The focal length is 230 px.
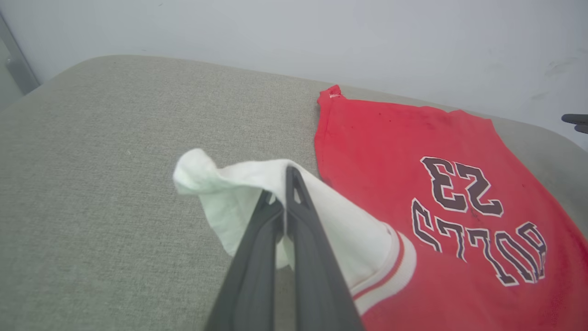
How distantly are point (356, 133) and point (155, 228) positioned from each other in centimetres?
24.6

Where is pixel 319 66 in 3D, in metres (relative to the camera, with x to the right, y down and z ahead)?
(0.070, -0.236, 0.579)

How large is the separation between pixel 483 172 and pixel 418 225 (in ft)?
0.555

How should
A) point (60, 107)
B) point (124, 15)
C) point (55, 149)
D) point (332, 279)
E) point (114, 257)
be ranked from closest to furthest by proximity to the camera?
point (332, 279) < point (114, 257) < point (55, 149) < point (60, 107) < point (124, 15)

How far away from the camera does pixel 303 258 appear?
0.211 ft

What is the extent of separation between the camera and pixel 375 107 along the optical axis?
338 mm

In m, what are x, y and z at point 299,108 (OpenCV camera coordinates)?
(0.011, -0.075, 0.335)

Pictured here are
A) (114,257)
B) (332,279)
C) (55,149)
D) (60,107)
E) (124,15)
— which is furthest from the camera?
(124,15)

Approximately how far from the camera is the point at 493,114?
0.675m

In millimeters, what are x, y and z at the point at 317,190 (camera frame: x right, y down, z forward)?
(12, 15, 108)

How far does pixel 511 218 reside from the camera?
24.8cm

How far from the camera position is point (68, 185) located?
0.192 metres

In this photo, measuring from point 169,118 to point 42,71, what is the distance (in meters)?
0.659

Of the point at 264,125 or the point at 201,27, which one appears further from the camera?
the point at 201,27

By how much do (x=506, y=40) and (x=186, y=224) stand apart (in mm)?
791

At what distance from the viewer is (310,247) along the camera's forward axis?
0.065 meters

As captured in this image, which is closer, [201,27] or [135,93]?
[135,93]

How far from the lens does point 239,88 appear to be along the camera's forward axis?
34.8 cm

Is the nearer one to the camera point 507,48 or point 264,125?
point 264,125

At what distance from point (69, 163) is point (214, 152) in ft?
0.444

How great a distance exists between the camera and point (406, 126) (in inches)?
13.03

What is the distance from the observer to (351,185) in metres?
0.236

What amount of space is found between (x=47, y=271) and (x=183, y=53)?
0.540m
